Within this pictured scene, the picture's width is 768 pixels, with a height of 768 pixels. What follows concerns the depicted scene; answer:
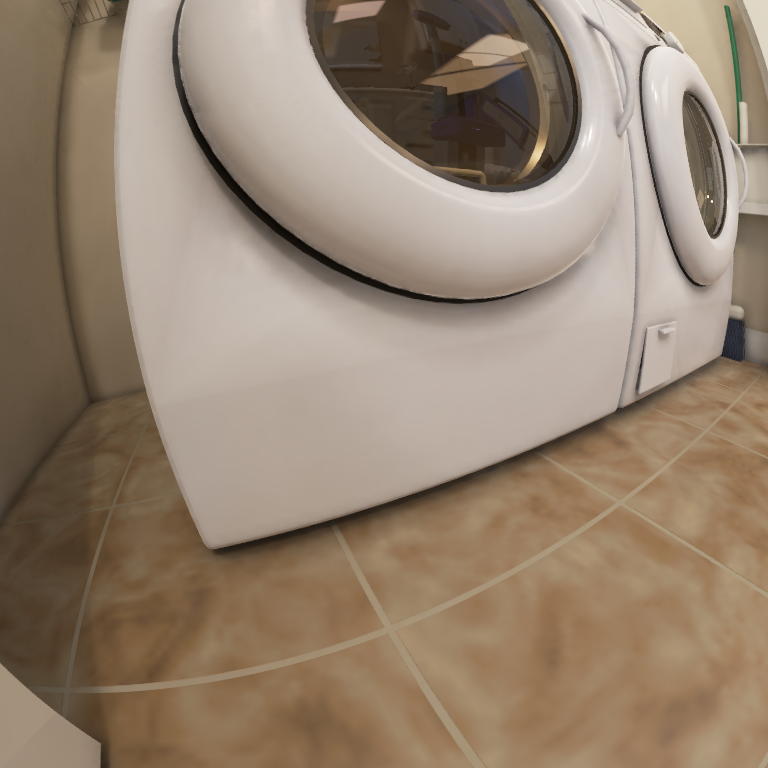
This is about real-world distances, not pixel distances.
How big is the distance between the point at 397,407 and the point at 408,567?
168 millimetres

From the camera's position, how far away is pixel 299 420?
1.135 feet

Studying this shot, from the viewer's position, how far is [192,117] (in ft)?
0.737

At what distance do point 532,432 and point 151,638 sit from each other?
0.528 m

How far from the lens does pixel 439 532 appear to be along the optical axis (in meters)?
0.401

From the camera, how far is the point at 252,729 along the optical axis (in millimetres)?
183

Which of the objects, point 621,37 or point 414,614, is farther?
point 621,37

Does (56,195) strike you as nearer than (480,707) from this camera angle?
No

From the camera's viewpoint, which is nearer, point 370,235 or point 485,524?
point 370,235

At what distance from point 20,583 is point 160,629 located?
255 mm

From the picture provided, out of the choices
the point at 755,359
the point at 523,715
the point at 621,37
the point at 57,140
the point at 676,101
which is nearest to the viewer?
the point at 523,715

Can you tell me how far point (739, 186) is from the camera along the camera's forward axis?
0.662 metres

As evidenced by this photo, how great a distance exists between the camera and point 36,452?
0.557m

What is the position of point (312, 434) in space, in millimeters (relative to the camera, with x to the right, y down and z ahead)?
(-69, 49, 357)

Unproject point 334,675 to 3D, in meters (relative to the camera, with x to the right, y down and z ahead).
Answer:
(-0.040, 0.236, 0.237)

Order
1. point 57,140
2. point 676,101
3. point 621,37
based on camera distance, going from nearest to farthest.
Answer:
1. point 621,37
2. point 676,101
3. point 57,140

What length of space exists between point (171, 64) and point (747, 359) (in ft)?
5.093

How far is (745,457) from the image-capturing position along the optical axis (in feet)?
1.337

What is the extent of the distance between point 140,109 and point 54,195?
961 mm

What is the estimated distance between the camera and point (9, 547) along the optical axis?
322mm

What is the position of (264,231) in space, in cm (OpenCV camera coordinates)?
(-9.9, -12.7, 28.2)

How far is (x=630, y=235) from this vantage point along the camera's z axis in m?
0.469

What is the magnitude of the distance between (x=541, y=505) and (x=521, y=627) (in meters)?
0.185
